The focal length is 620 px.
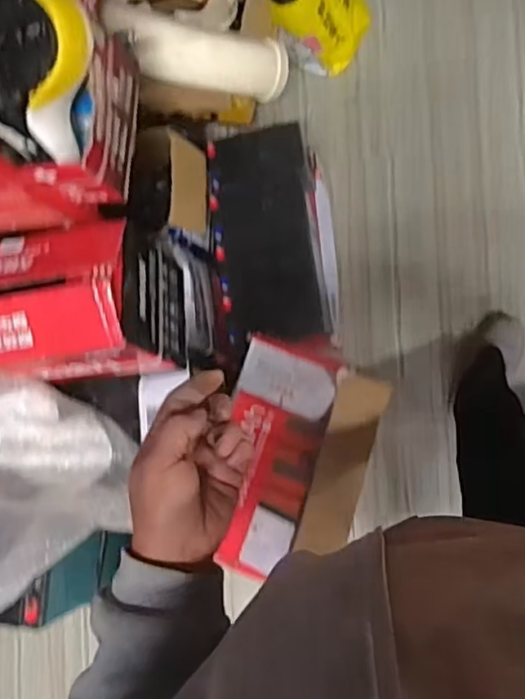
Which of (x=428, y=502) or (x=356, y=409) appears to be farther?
(x=428, y=502)

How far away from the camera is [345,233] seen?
1.376 m

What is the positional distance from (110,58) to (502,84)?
900 mm

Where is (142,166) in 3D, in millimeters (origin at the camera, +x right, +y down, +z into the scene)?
(-231, -354, 1241)

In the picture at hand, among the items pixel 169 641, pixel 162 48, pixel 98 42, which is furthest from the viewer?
pixel 162 48

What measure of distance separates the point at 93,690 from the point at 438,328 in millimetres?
1095

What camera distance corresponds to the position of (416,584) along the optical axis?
286mm

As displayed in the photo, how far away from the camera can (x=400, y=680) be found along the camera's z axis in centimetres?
23.9

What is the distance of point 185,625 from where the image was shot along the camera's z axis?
395 millimetres

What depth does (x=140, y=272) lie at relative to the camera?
3.048 feet

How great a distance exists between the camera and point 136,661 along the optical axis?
38.1cm

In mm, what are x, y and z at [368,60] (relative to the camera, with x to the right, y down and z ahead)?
(241, -646, 1411)

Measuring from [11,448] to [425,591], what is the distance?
790 mm

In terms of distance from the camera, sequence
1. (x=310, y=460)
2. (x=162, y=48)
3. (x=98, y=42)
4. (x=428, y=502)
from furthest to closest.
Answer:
(x=428, y=502) → (x=162, y=48) → (x=310, y=460) → (x=98, y=42)

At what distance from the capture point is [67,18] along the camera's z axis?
740 millimetres

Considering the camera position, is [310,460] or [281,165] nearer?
[310,460]

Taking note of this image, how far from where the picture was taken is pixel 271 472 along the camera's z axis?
1028 millimetres

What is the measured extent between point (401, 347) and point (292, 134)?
500mm

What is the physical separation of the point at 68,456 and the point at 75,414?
78mm

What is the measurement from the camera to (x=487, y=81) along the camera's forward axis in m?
1.363

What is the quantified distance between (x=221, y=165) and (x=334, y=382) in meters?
0.476

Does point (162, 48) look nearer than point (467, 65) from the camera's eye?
Yes

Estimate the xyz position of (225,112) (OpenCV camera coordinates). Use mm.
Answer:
(-70, -469, 1261)
